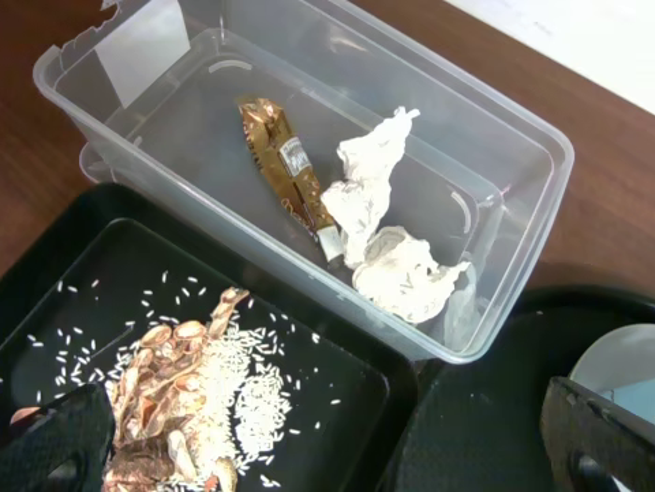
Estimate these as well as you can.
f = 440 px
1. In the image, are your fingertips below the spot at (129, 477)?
No.
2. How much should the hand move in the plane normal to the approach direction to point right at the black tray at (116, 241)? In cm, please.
The gripper should go 16.2 cm to the left and 7.2 cm down.
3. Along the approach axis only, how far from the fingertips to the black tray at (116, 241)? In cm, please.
23.2 cm along the approach axis.
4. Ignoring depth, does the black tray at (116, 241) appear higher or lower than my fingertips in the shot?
The black tray at (116, 241) is higher in the shot.
